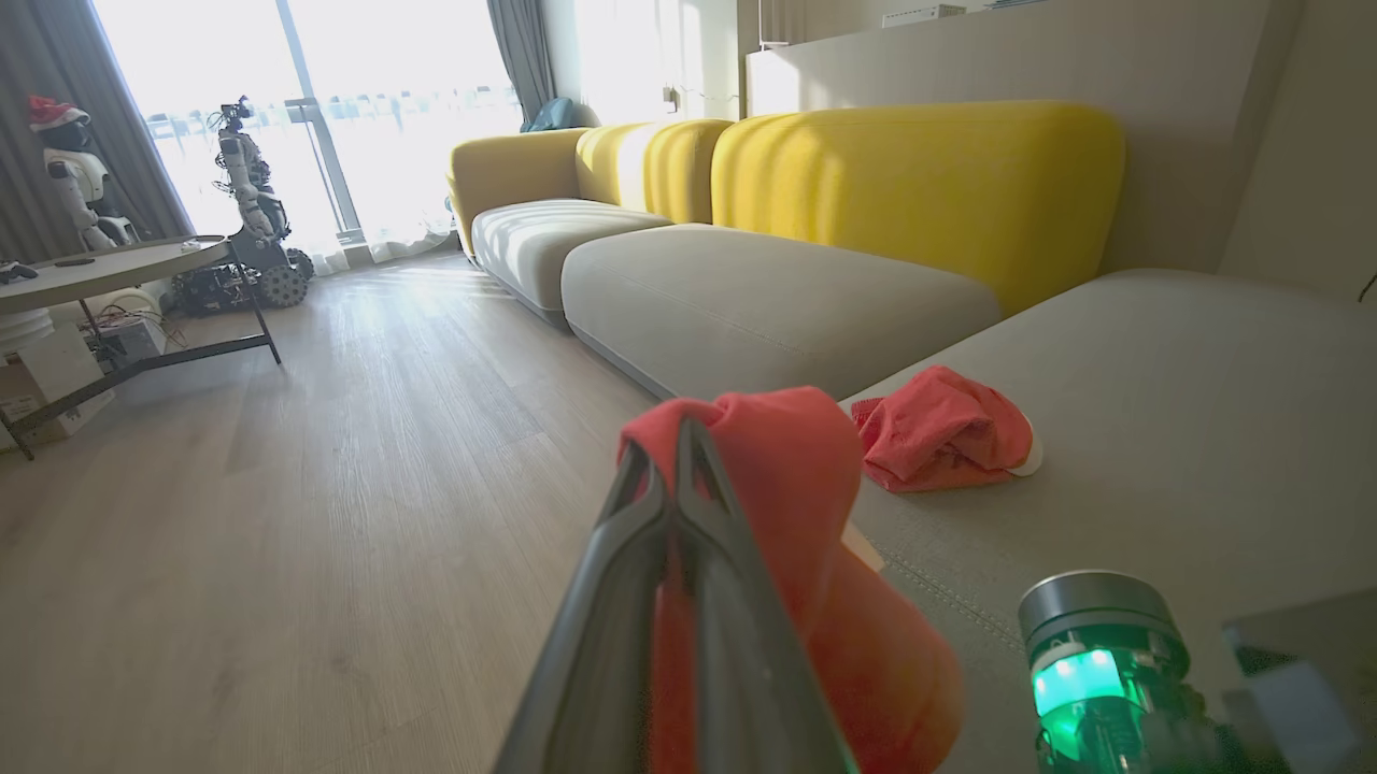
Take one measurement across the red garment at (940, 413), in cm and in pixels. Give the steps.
Real size ≈ 11.5 cm
Edges: (934, 367), (951, 487)
Apparent size = √((951 − 934)² + (487 − 367)²) = 121 px
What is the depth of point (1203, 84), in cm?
92.7
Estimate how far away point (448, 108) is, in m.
3.30
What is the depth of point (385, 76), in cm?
310.9
